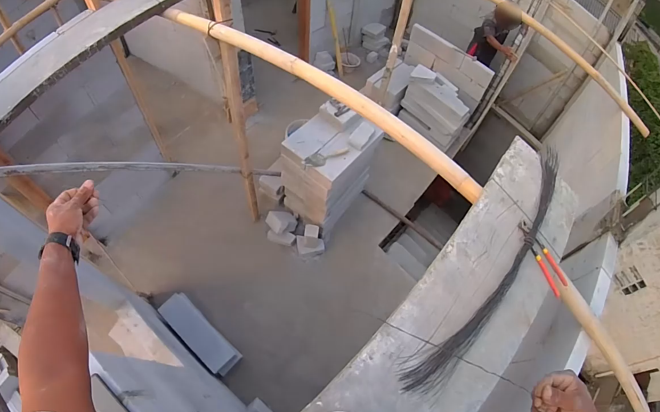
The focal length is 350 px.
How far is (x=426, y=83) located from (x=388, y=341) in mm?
2825

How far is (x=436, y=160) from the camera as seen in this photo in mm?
1004

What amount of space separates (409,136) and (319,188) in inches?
46.09

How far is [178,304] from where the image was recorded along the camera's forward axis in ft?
6.663

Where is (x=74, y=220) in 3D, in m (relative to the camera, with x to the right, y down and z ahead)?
(-0.395, 0.009, 0.445)

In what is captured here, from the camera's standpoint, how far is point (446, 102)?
2944mm

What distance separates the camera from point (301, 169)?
2.148 metres

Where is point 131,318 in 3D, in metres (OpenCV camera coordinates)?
(-1.017, 0.569, 1.536)

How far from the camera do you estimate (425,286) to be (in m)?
0.760

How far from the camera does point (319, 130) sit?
7.215ft

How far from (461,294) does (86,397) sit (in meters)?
0.753

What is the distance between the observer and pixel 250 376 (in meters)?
2.099

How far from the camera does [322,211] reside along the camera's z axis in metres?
2.402

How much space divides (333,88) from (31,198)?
1893 millimetres

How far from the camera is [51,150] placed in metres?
1.576

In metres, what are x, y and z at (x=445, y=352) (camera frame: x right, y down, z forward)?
(0.264, 0.299, 0.690)

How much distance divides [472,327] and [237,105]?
1435 millimetres
